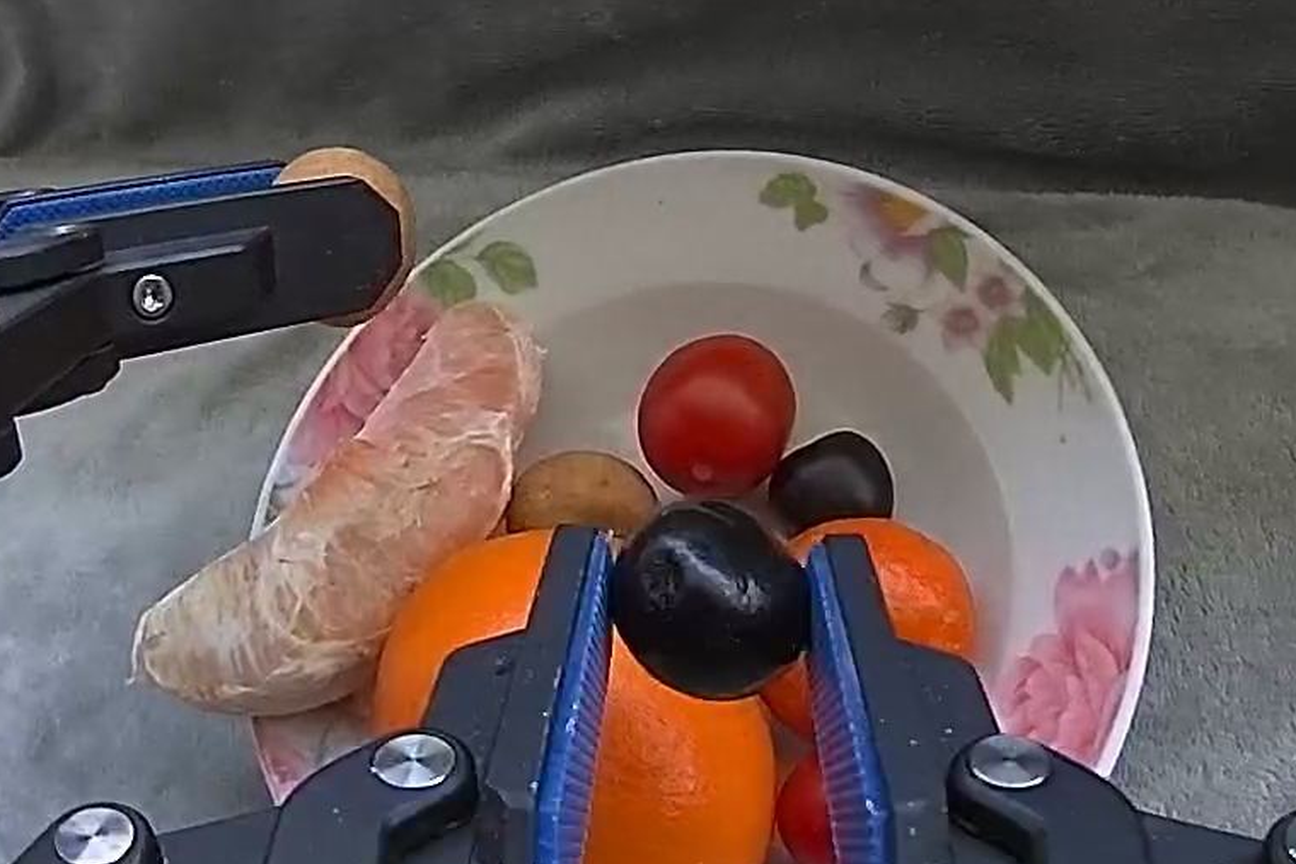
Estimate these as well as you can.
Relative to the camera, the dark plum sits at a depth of 11 cm.
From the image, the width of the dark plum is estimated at 2 cm.
